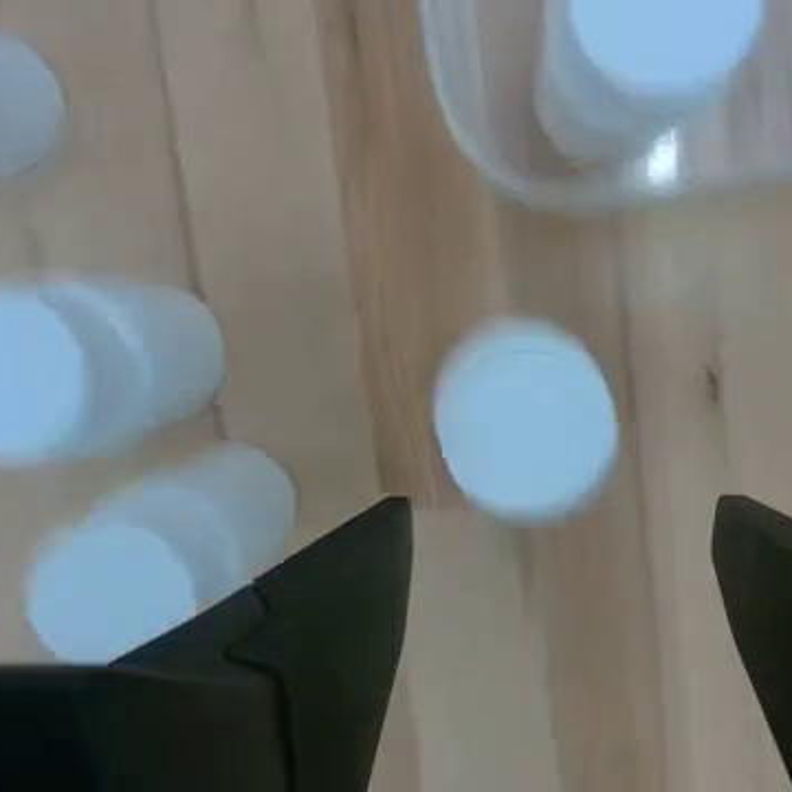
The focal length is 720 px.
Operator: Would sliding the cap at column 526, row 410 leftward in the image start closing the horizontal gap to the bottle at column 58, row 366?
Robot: yes
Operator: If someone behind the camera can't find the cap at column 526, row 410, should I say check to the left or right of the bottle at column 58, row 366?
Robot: right
